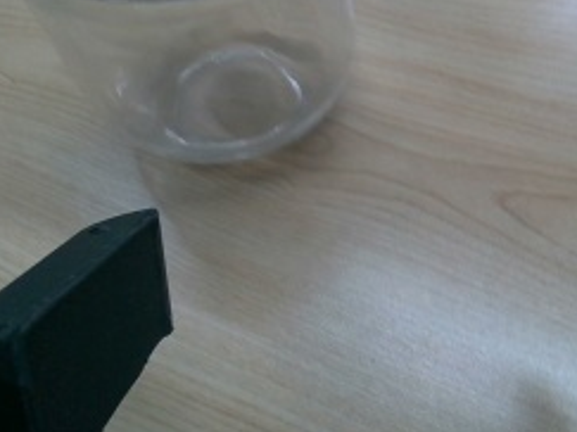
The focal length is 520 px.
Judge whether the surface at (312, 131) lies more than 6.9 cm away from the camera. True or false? true
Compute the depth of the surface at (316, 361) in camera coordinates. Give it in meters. From where the picture was taken, the surface at (316, 361) is about 0.129 m away.
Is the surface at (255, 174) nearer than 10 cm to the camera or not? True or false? false
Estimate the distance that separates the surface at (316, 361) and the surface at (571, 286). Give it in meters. Going straight from the surface at (316, 361) to the surface at (571, 286) covers 0.070 m.
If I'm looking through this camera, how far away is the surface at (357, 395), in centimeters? The depth of the surface at (357, 395) is 12.3 cm.
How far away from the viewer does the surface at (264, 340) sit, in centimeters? In this image, the depth of the surface at (264, 340) is roughly 13.4 cm.
